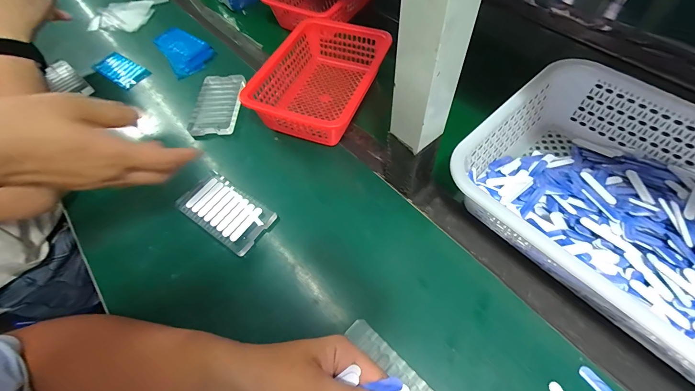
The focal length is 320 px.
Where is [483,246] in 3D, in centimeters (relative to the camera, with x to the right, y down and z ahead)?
(15.5, 5.8, 36.9)

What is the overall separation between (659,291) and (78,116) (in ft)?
1.64

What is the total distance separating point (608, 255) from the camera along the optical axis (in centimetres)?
31.8

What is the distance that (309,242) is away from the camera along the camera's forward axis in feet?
1.28

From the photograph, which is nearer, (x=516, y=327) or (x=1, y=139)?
(x=1, y=139)

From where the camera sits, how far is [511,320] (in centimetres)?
32.6

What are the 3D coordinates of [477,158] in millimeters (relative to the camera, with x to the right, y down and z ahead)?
(151, -43, 376)

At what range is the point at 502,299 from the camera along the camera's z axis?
0.34 m

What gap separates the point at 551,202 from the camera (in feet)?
1.22

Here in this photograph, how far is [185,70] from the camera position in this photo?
584mm

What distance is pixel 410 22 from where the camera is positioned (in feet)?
0.78

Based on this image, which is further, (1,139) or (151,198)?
(151,198)

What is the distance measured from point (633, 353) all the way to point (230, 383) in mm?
368

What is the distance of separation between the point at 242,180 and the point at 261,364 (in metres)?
0.27

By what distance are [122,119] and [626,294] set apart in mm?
459

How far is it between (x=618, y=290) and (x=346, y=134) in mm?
351

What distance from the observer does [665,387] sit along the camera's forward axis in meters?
0.29

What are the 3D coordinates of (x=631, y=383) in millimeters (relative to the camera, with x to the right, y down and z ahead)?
(260, 172, 295)

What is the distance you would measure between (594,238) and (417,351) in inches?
8.39

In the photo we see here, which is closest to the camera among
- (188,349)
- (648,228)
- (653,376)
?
(188,349)

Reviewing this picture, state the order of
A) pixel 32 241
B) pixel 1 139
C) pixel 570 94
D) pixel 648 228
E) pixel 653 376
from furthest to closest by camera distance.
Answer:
pixel 32 241
pixel 570 94
pixel 648 228
pixel 653 376
pixel 1 139

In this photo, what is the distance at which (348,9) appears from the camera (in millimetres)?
593
